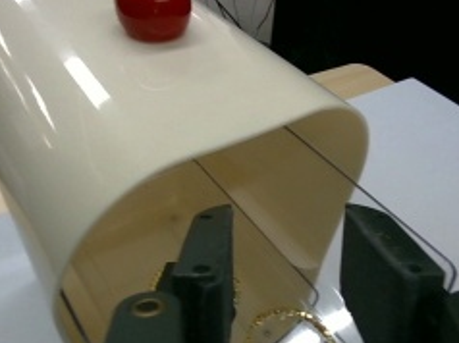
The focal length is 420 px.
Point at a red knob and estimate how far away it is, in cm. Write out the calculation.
Pixel: (153, 4)
Endpoints: (118, 10), (189, 10)
Span in pixels = 189 - 118 = 71 px
Actual span ≈ 2.3 cm
Depth = focal length · actual span / span in pixels = 420 · 2.3 / 71 = 13.6 cm
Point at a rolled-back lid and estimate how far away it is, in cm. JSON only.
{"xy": [137, 124], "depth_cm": 11.4}
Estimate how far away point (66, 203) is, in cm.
10.7
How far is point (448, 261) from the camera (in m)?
0.369
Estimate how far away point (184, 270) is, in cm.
7.8
